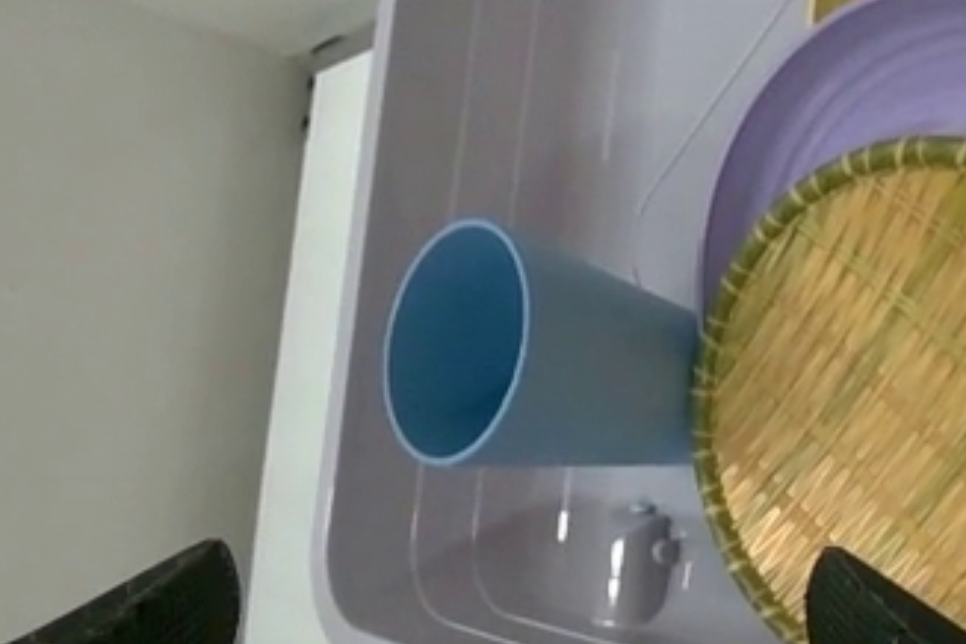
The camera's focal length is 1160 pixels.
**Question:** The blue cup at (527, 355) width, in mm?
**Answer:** A grasp on the blue cup at (527, 355) requires a jaw opening of about 76 millimetres.

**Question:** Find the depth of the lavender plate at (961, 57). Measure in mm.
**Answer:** Measured from the camera, the lavender plate at (961, 57) is 343 millimetres away.

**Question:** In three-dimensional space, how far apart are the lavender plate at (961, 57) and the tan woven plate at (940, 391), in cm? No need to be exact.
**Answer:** Going straight from the lavender plate at (961, 57) to the tan woven plate at (940, 391) covers 10 centimetres.

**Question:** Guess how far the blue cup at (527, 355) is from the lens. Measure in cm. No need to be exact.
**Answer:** The blue cup at (527, 355) sits 37 centimetres from the camera.

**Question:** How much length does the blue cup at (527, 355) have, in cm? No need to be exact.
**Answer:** The longest visible dimension of the blue cup at (527, 355) is 12 centimetres.

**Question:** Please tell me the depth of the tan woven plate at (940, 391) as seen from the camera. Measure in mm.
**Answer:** The tan woven plate at (940, 391) is at a depth of 362 millimetres.

